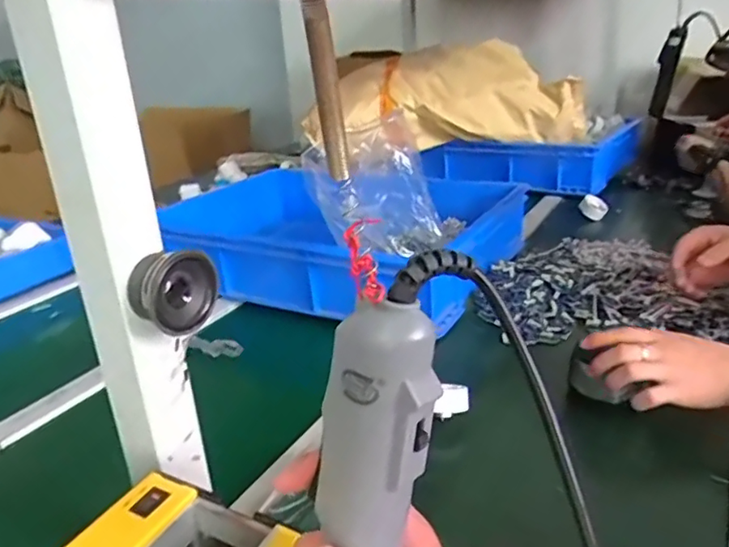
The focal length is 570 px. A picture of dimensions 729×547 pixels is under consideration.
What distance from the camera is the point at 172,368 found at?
40.0 centimetres

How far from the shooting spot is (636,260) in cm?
94.4

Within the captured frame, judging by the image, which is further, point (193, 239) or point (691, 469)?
point (193, 239)

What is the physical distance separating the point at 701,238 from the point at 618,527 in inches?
15.58

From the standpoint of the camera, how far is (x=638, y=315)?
2.583 ft

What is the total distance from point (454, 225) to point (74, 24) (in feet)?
2.55

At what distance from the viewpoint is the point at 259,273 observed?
906mm

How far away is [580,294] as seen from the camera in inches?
33.62

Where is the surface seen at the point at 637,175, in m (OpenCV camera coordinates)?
(0.668, -0.241, 1.408)

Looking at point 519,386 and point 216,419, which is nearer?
point 519,386

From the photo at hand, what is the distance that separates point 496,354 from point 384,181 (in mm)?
303

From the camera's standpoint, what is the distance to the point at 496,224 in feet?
3.37

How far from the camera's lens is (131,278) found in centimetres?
35.7

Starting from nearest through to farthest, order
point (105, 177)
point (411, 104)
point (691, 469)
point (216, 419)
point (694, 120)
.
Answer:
point (105, 177) < point (691, 469) < point (216, 419) < point (411, 104) < point (694, 120)

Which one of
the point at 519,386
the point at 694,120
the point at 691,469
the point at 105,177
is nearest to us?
the point at 105,177

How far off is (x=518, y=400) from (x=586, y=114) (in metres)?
0.96

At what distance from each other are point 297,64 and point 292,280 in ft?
6.32

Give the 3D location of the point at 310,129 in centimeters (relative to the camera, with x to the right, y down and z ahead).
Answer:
(-12.5, -33.3, 132.9)

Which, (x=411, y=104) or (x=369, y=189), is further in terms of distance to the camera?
(x=411, y=104)

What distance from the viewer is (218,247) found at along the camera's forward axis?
92.3cm

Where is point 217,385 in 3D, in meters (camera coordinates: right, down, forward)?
(-0.267, 0.204, 1.045)

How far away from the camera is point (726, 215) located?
1.09 m

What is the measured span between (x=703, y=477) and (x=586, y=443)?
106mm
